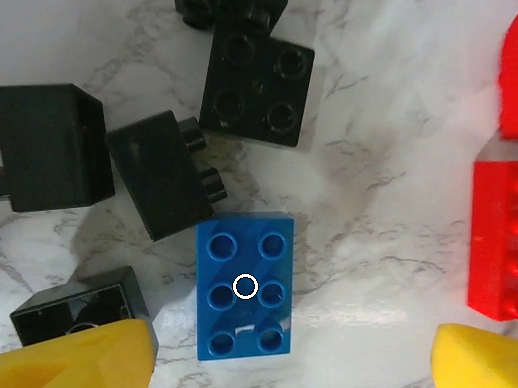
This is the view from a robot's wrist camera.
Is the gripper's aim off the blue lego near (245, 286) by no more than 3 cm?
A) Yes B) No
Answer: A
